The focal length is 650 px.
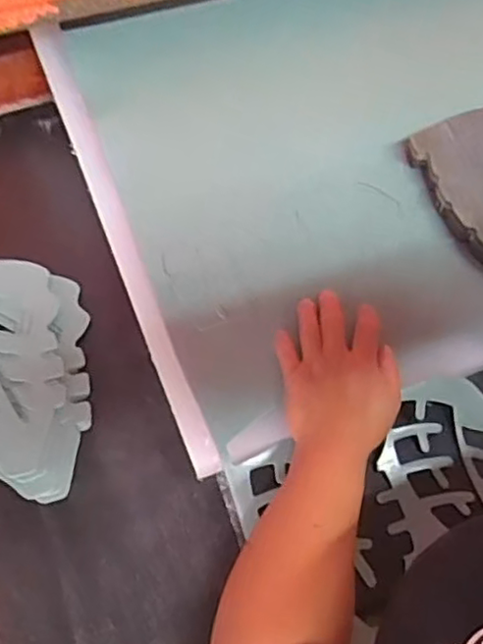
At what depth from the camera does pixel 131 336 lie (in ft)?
1.858

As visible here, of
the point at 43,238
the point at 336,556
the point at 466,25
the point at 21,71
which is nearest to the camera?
the point at 336,556

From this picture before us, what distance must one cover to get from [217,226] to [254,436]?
0.650 ft

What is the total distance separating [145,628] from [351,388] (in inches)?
9.23

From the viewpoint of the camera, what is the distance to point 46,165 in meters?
0.676

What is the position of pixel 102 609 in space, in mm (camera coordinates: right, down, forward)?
(-102, 212, 468)

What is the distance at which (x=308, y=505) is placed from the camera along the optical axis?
0.402m

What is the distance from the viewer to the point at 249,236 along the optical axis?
60.5cm

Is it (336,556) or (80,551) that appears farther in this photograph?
(80,551)

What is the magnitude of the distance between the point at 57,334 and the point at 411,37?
63.0 centimetres

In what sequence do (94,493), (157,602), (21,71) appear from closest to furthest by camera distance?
(157,602)
(94,493)
(21,71)

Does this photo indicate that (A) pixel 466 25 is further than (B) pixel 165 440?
Yes

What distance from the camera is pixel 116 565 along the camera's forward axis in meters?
0.483

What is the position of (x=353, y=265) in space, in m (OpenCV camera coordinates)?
(0.102, -0.049, 0.592)

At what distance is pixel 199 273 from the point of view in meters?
0.578

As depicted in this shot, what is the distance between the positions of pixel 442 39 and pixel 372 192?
414 millimetres

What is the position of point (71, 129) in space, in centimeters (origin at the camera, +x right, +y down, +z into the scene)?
(-15.9, -17.9, 66.2)

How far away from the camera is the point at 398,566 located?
47.3cm

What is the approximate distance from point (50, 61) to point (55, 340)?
11.96 inches

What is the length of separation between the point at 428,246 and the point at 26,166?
1.301 ft

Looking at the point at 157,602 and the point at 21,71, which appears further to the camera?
the point at 21,71

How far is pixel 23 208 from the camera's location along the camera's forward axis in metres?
0.653

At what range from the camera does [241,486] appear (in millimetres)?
498
